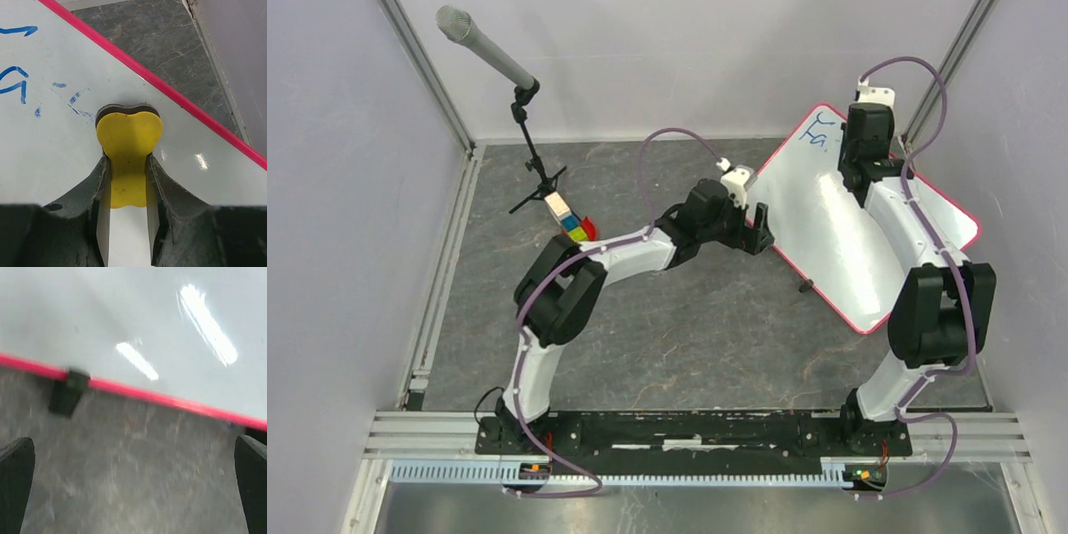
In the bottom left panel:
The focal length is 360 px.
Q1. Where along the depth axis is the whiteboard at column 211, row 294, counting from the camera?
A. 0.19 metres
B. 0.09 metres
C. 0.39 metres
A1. A.

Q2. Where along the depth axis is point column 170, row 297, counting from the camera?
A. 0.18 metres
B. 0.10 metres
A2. A.

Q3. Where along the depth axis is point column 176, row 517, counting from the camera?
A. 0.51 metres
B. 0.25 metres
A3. B.

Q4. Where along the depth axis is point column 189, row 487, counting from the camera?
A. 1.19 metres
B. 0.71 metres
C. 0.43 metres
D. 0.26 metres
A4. D.

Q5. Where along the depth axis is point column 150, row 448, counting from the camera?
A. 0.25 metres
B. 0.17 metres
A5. A.

